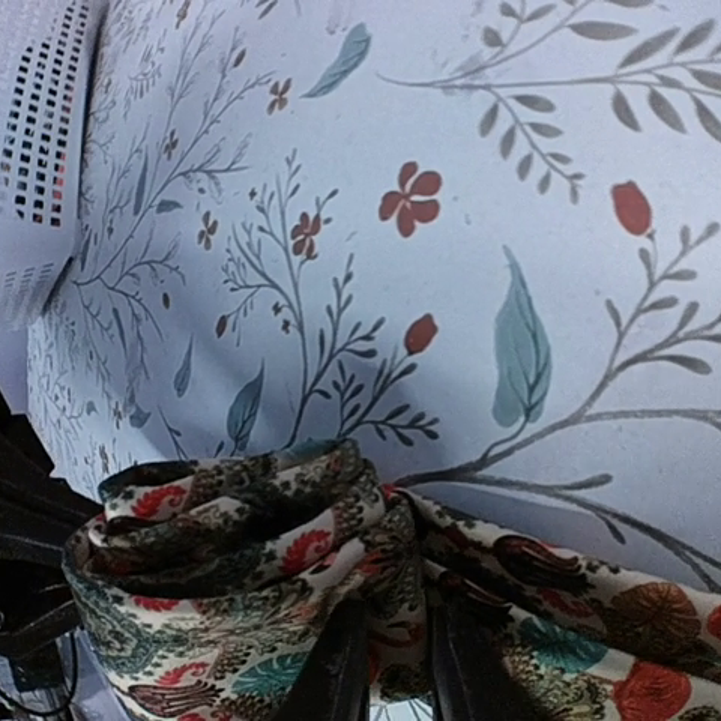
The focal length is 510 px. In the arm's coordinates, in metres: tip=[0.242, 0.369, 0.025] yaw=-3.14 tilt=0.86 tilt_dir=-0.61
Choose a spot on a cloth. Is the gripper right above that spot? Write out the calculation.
Cloth: at (208, 574)
Going straight down, the gripper lands at: (400, 619)
Error right in the picture ≈ -0.009 m
Error up in the picture ≈ 0.017 m
Picture right, in the arm's axes = (cos(yaw), sin(yaw)) = (cos(-3.14), sin(-3.14)) = (-1.000, -0.002)
Picture up, in the arm's axes = (-sin(yaw), cos(yaw)) = (0.002, -1.000)
Move = error right × picture right + error up × picture up = -0.009 × (-1.000, -0.002) + 0.017 × (0.002, -1.000) = (0.009, -0.017) m
Target = tip + move = (0.242, 0.369) + (0.009, -0.017) = (0.251, 0.352) m
Length of the move = √(0.009² + (-0.017)²) = 0.019 m
Lined up (within 0.02 m)? 0.019 < 0.02, so yes
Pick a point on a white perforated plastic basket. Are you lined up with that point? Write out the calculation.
White perforated plastic basket: at (2, 247)
Going straight down, the gripper lands at: (400, 619)
Error right in the picture ≈ -0.282 m
Error up in the picture ≈ 0.127 m
Picture right, in the arm's axes = (cos(yaw), sin(yaw)) = (cos(-3.14), sin(-3.14)) = (-1.000, -0.002)
Picture up, in the arm's axes = (-sin(yaw), cos(yaw)) = (0.002, -1.000)
Move = error right × picture right + error up × picture up = -0.282 × (-1.000, -0.002) + 0.127 × (0.002, -1.000) = (0.282, -0.126) m
Target = tip + move = (0.242, 0.369) + (0.282, -0.126) = (0.524, 0.243) m
Length of the move = √(0.282² + (-0.126)²) = 0.309 m
Lined up (within 0.02 m)? 0.309 ≥ 0.02, so no
